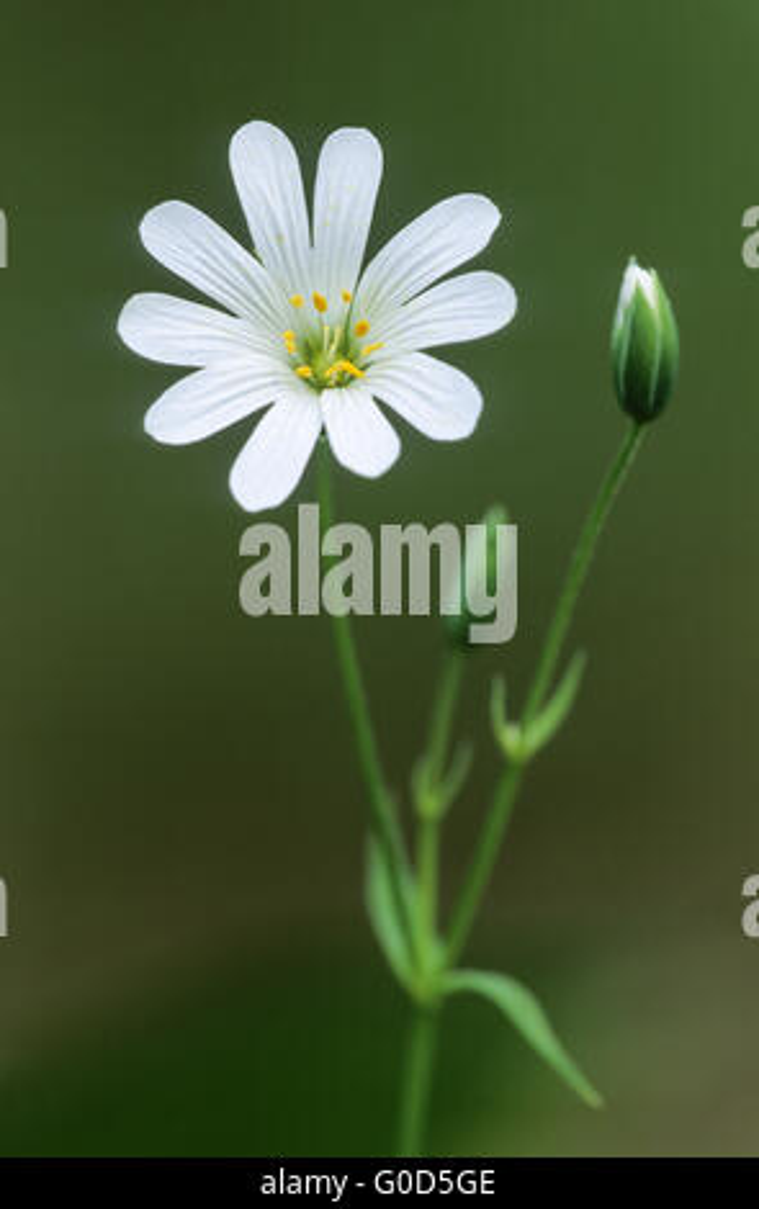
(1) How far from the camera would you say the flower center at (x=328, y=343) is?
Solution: about 4.8 inches
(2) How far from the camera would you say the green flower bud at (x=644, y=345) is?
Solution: about 4.5 inches
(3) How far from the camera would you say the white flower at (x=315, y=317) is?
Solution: about 4.9 inches
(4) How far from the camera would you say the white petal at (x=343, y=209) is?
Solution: about 4.7 inches
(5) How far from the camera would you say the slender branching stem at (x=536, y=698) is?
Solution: about 4.5 inches
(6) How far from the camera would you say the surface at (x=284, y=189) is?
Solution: about 4.7 inches
